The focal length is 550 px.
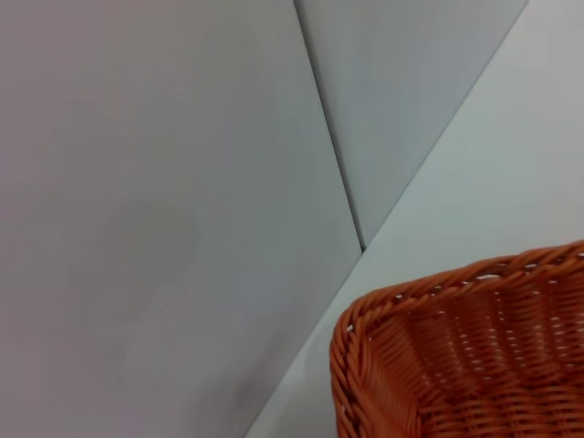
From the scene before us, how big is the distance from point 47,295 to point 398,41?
0.232m

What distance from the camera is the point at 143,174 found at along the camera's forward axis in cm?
20.6

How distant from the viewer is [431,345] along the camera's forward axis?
0.307 m

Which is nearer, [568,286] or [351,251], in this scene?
[568,286]

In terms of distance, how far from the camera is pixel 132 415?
0.835ft

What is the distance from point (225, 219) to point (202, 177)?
30 mm

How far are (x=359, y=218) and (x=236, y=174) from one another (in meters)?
0.148

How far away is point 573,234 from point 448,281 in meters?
0.142

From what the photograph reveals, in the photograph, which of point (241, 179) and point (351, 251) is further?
point (351, 251)

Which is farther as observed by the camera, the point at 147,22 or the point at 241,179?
the point at 241,179

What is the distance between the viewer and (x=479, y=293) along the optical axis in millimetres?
288

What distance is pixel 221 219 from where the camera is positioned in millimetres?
252

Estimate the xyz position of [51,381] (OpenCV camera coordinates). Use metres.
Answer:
(-0.086, 0.059, 0.207)

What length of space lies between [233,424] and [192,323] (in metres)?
0.107

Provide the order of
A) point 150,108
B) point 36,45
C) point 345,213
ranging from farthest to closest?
point 345,213
point 150,108
point 36,45

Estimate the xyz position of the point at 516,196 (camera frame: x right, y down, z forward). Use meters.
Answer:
(0.165, -0.018, 0.399)

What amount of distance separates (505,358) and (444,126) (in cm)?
20.0

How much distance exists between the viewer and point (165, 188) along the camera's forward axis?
21.7 centimetres

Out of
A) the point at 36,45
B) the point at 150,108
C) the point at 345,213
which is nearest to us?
the point at 36,45

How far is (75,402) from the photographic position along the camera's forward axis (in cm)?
22.1

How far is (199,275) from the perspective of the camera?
10.02 inches

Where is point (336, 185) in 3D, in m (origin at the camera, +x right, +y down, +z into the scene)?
(0.030, -0.021, 0.329)

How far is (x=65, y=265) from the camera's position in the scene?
19.3cm
